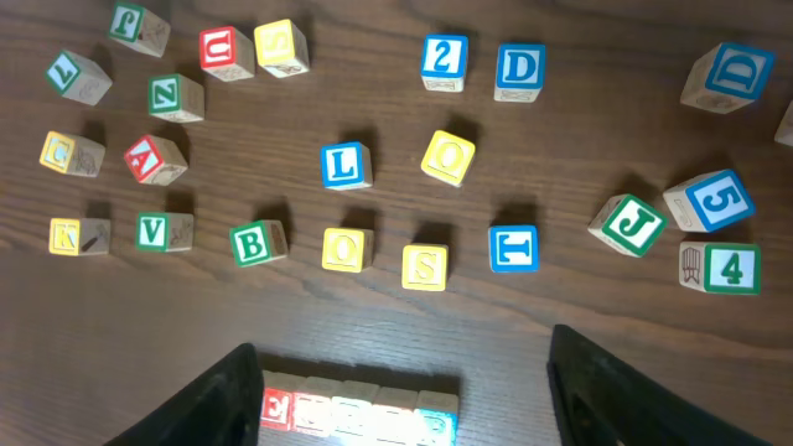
Q1. How much does the wrist need to advance for the fingertips to be even with the block at [725, 84]? (Unit: cm) Leave out the unit.
A1. 18.5

Q2. Is the red-faced cube at [227, 47] at a distance of less than 50 centimetres from the tips of the gripper fingers? Reply YES or NO.
A2. YES

Q3. In the wrist camera image, what side-to-side and up-down translation aligns the tool tip with the block at [725, 84]? (Unit: cm) Leave out the unit. Positive means right and up.
A3. (+20.2, +4.6)

Q4. You're looking through the wrist camera. How would you move to aim straight at the wooden cube at [81, 82]? (Unit: cm) Leave out the unit. Use signs: + is right and up.
A4. (-26.9, +3.8)

Q5. How far must you still advance to be level with the green-edged cube at [628, 223]? (Unit: cm) Leave out the unit.
A5. 15.9

Q6. Would you need to slide right to line up with the green-edged cube at [628, 223]? Reply YES or NO.
A6. YES

